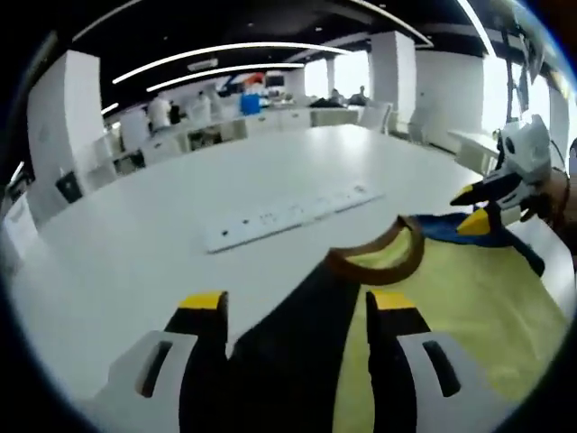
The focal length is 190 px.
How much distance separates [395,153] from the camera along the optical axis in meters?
0.503

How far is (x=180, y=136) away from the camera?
5.995 ft

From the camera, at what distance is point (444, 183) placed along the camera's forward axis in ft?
1.108

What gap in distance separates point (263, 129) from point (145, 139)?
1317mm

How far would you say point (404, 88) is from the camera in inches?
116.85

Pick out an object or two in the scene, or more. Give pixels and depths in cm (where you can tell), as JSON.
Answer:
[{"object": "long white strip", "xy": [288, 213], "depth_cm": 26.9}, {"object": "white worktop", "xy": [126, 252]}, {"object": "dark sleeve", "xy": [288, 344], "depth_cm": 11.8}, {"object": "shirt", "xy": [452, 298]}]

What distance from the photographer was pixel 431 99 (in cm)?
304.7

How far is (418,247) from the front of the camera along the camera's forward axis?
188 mm

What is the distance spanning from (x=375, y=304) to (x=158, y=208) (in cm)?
38.3

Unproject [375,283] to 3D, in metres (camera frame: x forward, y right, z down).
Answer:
(0.159, 0.075, 0.066)

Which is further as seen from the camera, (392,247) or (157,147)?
(157,147)

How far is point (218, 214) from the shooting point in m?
0.276

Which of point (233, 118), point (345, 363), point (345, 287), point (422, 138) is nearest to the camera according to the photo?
point (345, 363)

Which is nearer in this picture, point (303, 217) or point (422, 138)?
point (303, 217)

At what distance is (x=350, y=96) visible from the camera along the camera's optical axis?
11.341ft

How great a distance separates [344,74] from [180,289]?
242.30 inches

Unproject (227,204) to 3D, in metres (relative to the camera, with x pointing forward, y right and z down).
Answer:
(0.300, -0.111, -0.013)

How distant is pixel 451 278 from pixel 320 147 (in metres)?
0.490
